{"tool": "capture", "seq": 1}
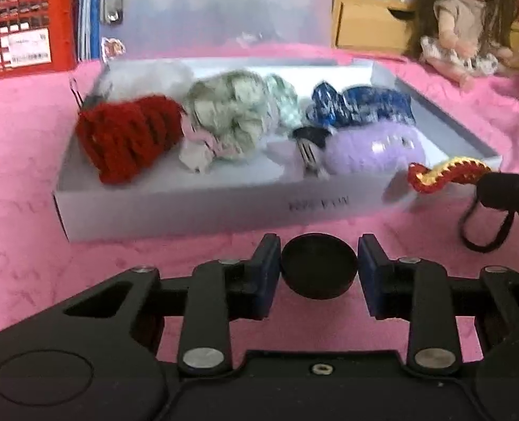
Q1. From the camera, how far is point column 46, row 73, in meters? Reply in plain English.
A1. The scene depth at point column 46, row 73 is 0.436m.

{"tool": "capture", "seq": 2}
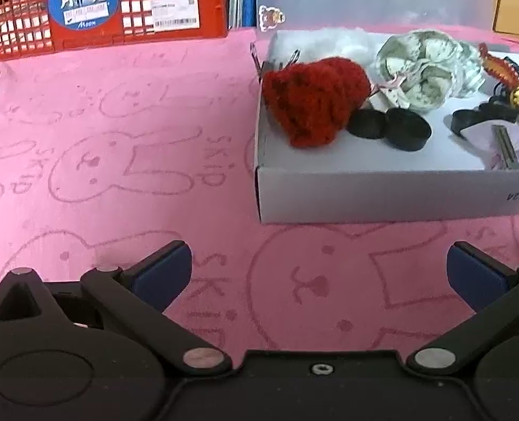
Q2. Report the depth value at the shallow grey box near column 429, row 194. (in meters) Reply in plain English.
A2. The distance from the camera to the shallow grey box near column 429, row 194 is 0.184m.

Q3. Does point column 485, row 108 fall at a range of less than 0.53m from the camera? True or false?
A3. True.

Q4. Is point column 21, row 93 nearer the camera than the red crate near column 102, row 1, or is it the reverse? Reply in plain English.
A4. Measured from the camera, the closer of point column 21, row 93 and the red crate near column 102, row 1 is point column 21, row 93.

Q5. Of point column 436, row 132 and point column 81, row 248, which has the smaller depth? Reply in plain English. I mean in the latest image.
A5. Between point column 436, row 132 and point column 81, row 248, the one more in the foreground is point column 81, row 248.

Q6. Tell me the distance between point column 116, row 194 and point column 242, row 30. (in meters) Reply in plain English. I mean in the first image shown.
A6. In the real scene, point column 116, row 194 and point column 242, row 30 are separated by 0.379m, point to point.

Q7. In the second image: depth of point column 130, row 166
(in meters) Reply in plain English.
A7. Point column 130, row 166 appears at a camera distance of 0.248m.

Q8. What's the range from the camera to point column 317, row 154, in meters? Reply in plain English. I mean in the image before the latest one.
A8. Measured from the camera, point column 317, row 154 is 0.273m away.

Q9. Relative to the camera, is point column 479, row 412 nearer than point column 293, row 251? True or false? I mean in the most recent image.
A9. True.

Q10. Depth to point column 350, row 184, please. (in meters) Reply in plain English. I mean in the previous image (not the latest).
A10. The camera sees point column 350, row 184 at a depth of 0.228m.

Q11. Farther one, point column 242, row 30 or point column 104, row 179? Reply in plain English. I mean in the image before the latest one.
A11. Between point column 242, row 30 and point column 104, row 179, the greater distance from the camera belongs to point column 242, row 30.

